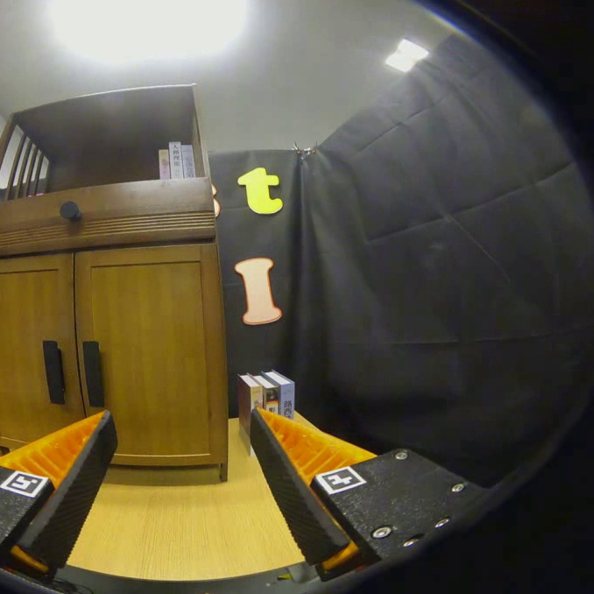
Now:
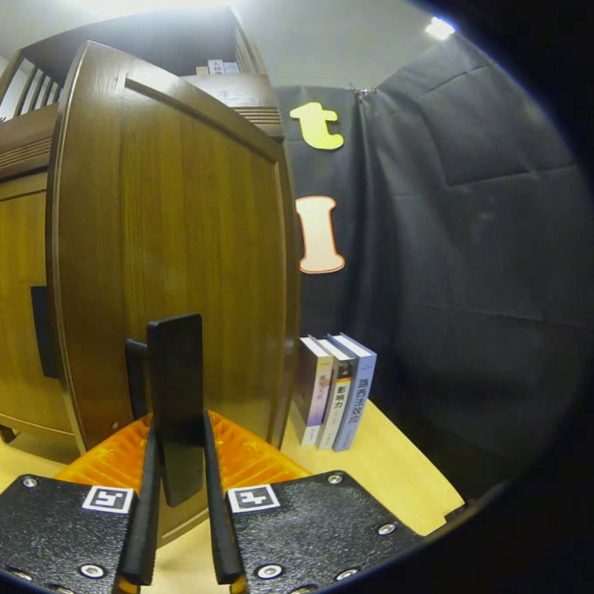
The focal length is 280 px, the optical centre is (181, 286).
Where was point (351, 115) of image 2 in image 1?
[292, 176]
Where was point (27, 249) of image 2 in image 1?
[35, 313]
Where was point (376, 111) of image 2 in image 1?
[313, 172]
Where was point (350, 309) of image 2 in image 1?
[290, 351]
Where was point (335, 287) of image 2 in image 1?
[275, 334]
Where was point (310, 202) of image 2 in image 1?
[251, 264]
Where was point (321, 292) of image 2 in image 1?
[264, 339]
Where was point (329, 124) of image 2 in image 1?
[271, 189]
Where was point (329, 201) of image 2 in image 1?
[268, 262]
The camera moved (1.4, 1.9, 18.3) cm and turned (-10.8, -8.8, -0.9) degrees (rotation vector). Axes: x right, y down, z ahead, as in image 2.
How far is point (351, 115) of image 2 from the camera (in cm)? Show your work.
In image 1: (292, 176)
Lens distortion: too large to triangulate
Estimated depth ≈ 81.2 cm
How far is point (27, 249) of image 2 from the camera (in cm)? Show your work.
In image 1: (35, 313)
Lens distortion: too large to triangulate
Estimated depth ≈ 36.4 cm
